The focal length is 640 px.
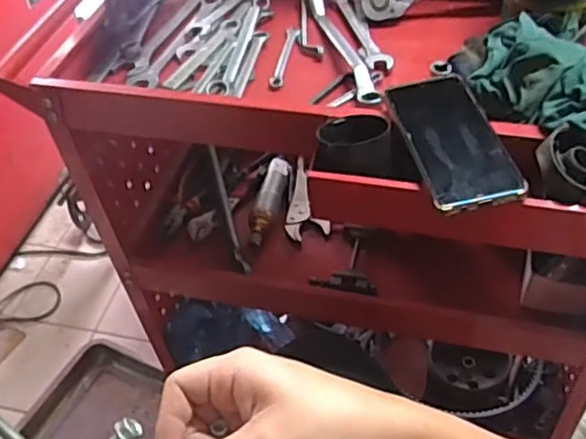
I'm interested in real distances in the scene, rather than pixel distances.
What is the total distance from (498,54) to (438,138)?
122mm

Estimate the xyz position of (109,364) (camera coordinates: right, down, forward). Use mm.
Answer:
(-360, 287, 1235)

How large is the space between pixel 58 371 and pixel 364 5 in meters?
0.88

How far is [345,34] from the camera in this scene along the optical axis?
0.78 m

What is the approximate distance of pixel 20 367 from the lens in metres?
1.24

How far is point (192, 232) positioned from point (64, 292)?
53.5 centimetres

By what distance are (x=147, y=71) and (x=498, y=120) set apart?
1.337 feet

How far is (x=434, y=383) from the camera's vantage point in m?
1.02

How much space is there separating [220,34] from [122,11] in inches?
4.76

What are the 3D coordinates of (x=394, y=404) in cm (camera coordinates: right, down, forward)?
(5.4, 9.9, 33.4)

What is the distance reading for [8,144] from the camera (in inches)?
58.08

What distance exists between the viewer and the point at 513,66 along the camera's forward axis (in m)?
0.58

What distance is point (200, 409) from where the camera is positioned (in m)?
0.34

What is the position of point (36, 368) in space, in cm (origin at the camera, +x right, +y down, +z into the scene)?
(-50.1, 29.5, 123.2)

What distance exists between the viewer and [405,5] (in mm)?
779

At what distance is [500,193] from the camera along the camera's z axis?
0.50 meters

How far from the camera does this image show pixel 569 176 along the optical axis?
1.688 ft
